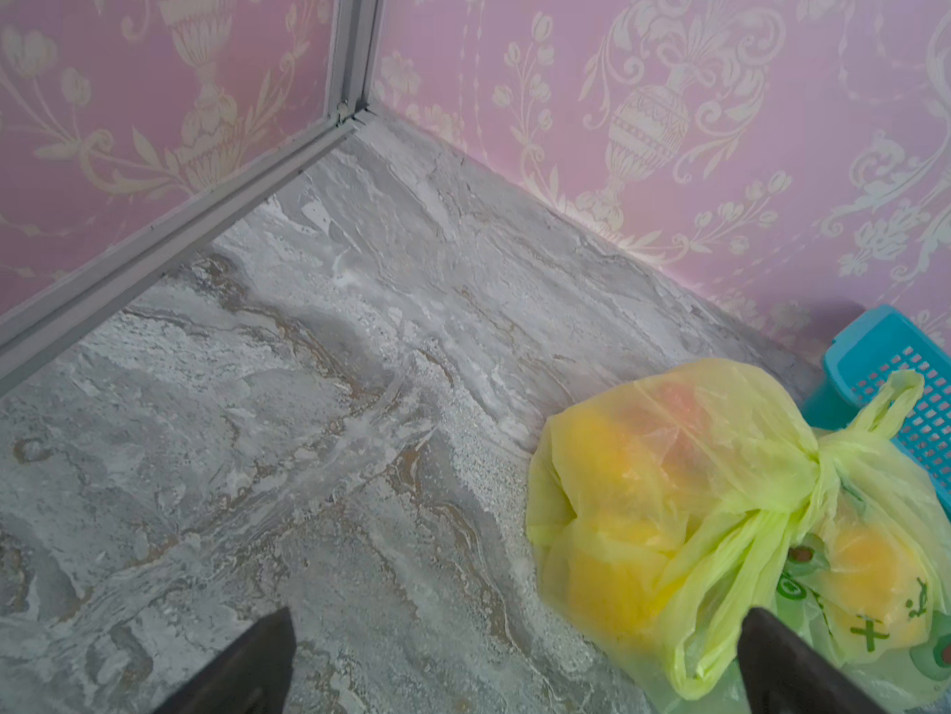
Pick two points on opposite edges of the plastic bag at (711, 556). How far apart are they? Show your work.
True size ≈ 24.8 cm
Opposite edges: (543, 598), (937, 501)
Size in the image = √((937 − 543)² + (598 − 501)²) = 406 px
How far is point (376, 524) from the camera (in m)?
0.262
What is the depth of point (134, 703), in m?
0.184
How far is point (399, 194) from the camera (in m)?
0.442
